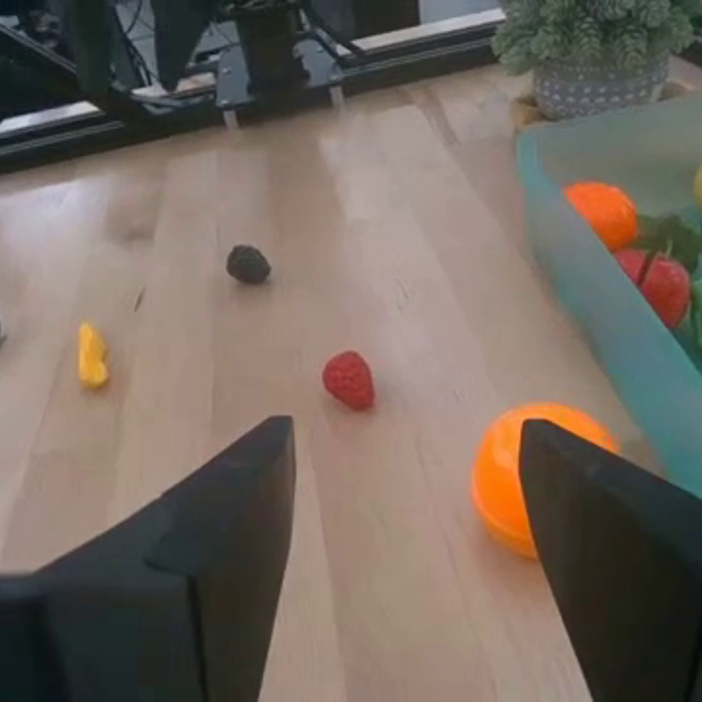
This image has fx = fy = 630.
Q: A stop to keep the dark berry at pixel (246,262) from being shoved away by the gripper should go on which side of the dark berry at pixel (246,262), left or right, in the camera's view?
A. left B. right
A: A
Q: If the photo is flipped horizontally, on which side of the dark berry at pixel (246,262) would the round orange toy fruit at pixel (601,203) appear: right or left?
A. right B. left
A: B
